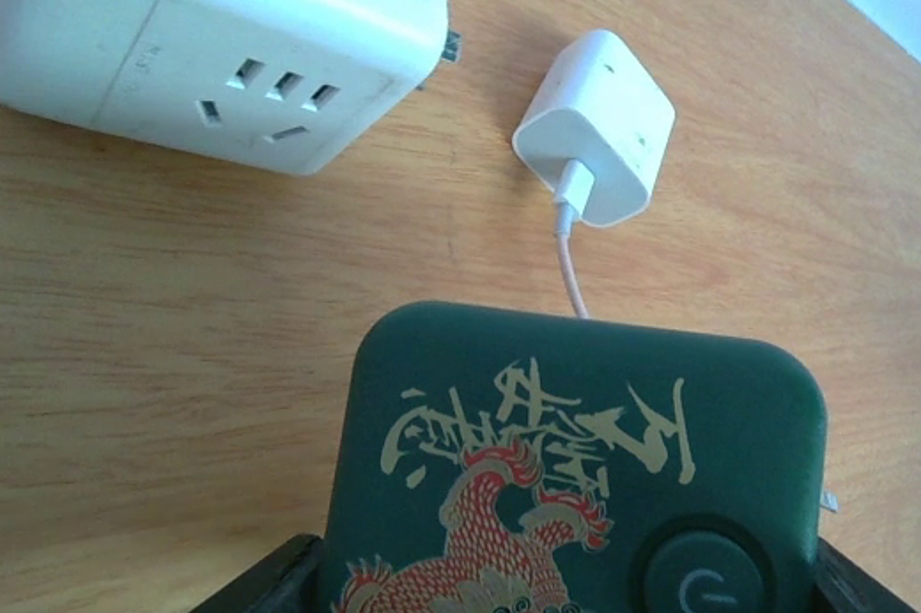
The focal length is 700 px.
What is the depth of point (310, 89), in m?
0.116
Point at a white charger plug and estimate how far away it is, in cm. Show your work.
Position in the image: (595, 128)
Endpoints: (516, 130), (648, 203)
Size in the image = √((648 - 516)² + (203 - 130)²) = 151 px
Actual size ≈ 4.4 cm
Distance = focal length · actual size / size in the image = 700 · 4.4 / 151 = 20.4 cm
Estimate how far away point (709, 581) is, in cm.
7.7
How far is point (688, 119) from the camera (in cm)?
28.7
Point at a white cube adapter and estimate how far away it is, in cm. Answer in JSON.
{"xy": [248, 36], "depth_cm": 10.1}
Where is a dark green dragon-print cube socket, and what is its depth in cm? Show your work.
Position in the image: (567, 562)
Endpoints: (329, 527), (812, 565)
Size in the image = √((812 - 329)² + (565 - 527)²) = 484 px
Actual size ≈ 5.7 cm
Distance = focal length · actual size / size in the image = 700 · 5.7 / 484 = 8.2 cm
